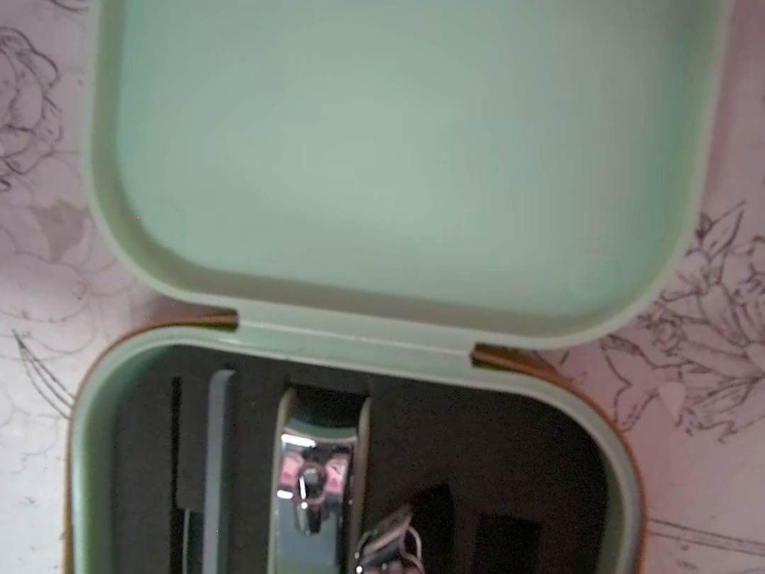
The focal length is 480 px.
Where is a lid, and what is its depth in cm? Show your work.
Pixel: (404, 132)
Edge pixels: (88, 143), (706, 143)
Span in the image = 706 − 88 = 618 px
Physical span ≈ 11.9 cm
Distance = focal length × physical span ÷ span in the image = 480 × 11.9 ÷ 618 = 9.2 cm
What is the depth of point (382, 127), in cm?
9.0
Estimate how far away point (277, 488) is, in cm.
9.4
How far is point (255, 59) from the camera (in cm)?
9.2
